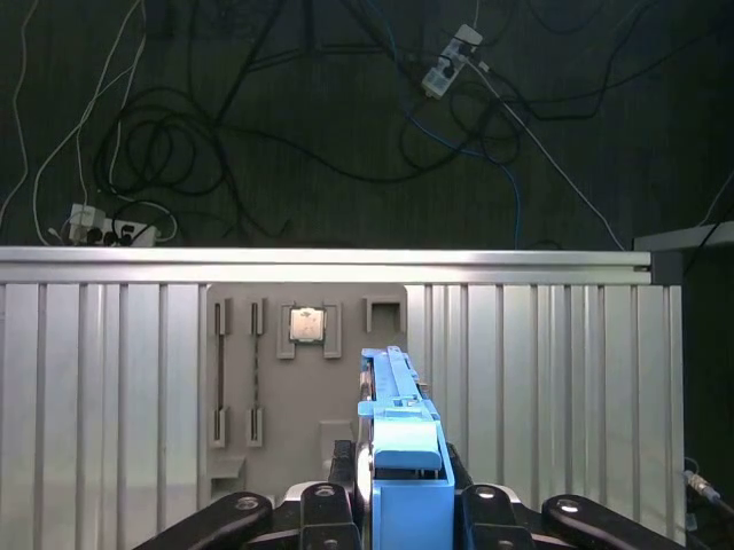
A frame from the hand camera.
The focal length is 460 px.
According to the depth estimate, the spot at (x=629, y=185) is 1.40 meters from the camera.
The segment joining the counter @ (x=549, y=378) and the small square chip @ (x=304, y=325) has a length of 0.28 meters.
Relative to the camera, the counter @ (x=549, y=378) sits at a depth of 0.50 meters.
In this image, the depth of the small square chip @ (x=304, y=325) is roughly 0.46 meters.
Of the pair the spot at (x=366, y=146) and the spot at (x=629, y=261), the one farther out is the spot at (x=366, y=146).
